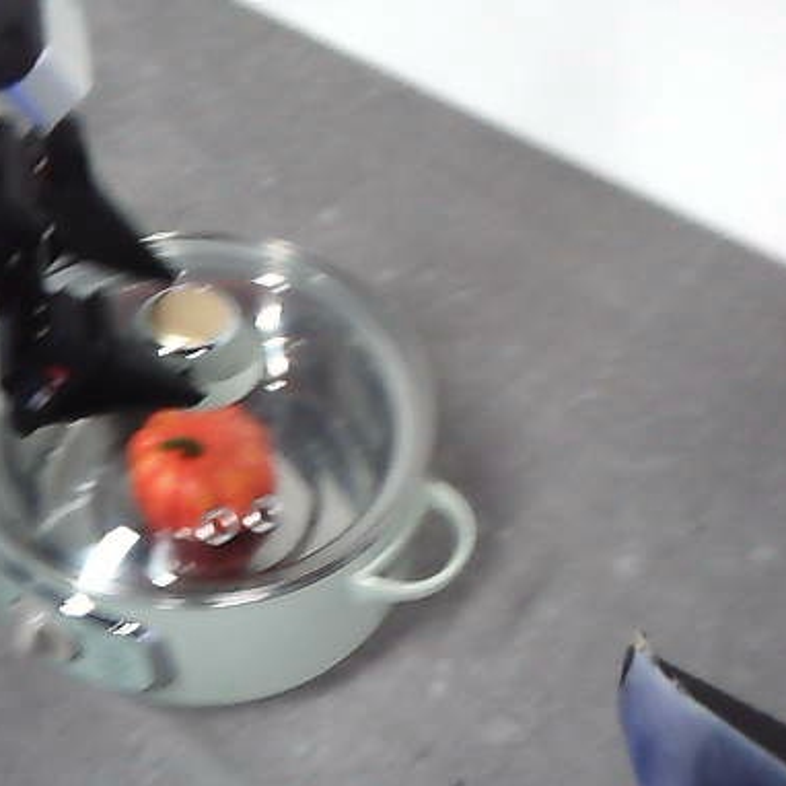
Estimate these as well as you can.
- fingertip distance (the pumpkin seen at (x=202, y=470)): 35.3 cm
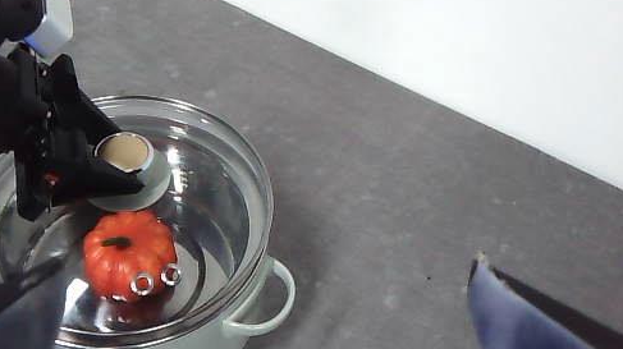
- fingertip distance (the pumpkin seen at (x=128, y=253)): 37.0 cm
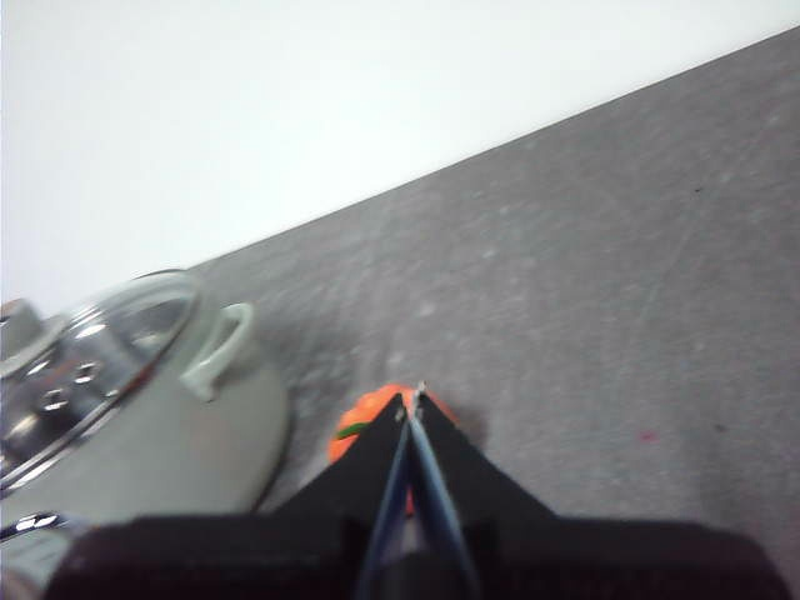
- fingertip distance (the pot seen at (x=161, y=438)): 25.6 cm
